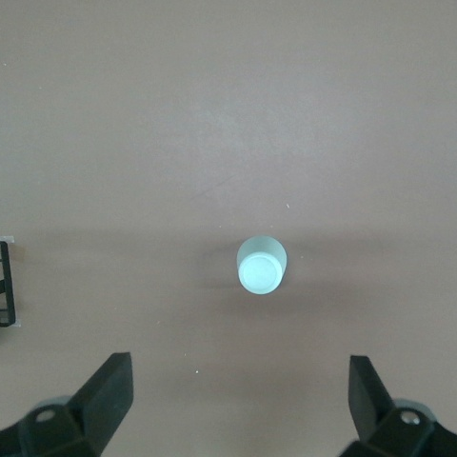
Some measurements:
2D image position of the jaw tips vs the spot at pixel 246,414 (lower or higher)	higher
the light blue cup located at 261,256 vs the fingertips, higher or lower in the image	higher
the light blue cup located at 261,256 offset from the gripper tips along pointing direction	12.1 inches
